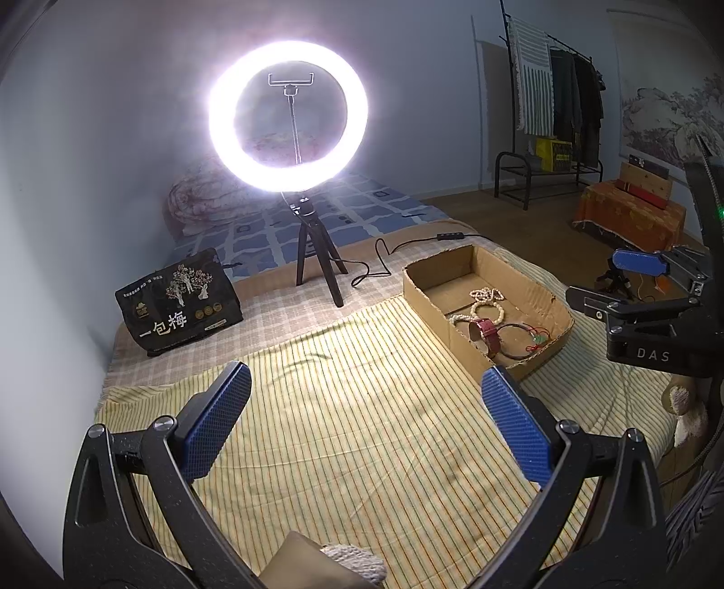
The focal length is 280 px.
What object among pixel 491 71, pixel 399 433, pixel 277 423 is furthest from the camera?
pixel 491 71

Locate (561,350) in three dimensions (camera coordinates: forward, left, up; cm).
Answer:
(34.1, -30.3, -9.8)

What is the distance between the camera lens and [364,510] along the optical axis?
21.7 cm

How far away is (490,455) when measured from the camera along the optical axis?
0.246 m

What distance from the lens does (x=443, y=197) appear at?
1.986 meters

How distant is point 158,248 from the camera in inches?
33.05

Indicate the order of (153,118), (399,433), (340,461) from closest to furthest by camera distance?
(340,461), (399,433), (153,118)

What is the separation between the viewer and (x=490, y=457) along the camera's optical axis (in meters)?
0.244

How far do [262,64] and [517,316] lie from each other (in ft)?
1.863

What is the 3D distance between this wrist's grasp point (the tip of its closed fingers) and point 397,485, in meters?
0.207

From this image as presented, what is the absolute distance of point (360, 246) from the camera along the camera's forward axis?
27.22 inches

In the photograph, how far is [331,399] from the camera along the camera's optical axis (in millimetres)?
341

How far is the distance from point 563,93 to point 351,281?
2288 mm

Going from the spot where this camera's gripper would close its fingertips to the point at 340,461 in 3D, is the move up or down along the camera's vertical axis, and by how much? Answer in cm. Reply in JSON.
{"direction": "down", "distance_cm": 16.1}

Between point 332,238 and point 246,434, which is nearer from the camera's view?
point 246,434

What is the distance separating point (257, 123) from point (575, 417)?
23.99 inches

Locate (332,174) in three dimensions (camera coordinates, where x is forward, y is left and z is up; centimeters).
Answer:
(44.9, 5.2, 19.0)

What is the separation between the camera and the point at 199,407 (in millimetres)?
78

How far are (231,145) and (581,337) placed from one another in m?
0.634

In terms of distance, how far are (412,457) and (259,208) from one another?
112.6cm

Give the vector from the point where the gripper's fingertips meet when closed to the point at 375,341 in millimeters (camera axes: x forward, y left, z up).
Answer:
(288, -19, -50)

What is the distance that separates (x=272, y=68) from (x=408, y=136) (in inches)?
63.39

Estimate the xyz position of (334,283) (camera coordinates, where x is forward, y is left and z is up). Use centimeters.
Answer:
(51.4, 5.4, 0.5)

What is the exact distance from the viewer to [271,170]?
1.316 feet

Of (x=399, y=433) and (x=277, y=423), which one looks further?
(x=277, y=423)

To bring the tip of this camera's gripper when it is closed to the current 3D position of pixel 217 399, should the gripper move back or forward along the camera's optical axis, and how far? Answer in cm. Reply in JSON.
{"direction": "back", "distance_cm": 4.6}

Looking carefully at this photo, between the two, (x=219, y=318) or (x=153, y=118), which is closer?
(x=219, y=318)
